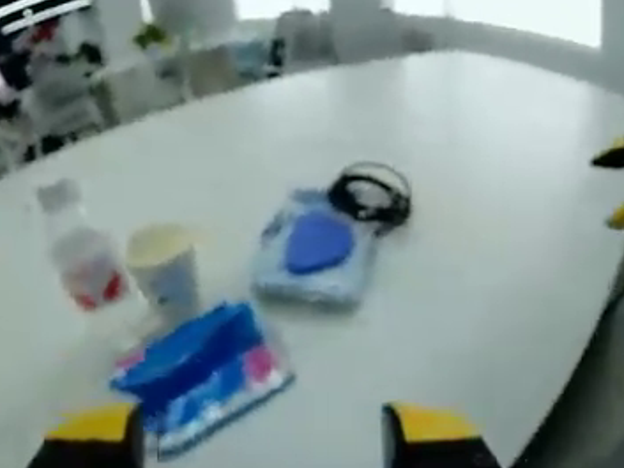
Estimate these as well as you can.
For the blue tissue pack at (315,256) to have a larger x coordinate than the paper cup, which way must the x-axis increase across the image: right or left?
A. right
B. left
=> A. right
After a quarter turn counterclockwise, is the paper cup below or above the blue tissue pack?
A. above
B. below
=> B. below
